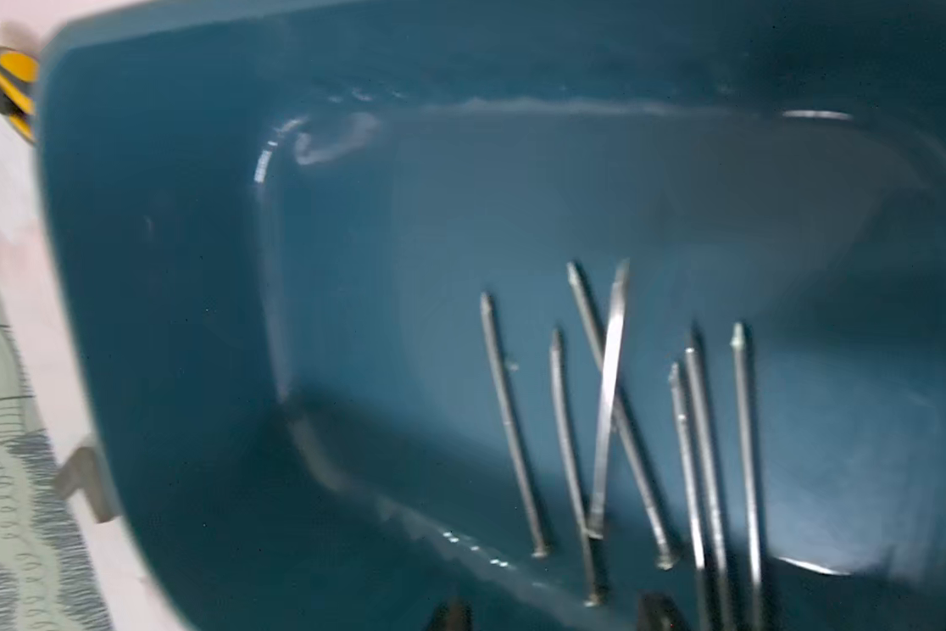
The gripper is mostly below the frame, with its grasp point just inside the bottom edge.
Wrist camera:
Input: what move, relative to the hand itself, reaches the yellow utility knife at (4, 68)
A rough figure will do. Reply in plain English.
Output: 27 centimeters to the left, 6 centimeters up and 24 centimeters forward to get there.
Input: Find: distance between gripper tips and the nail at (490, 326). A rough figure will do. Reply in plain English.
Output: I'd put it at 8 centimeters.
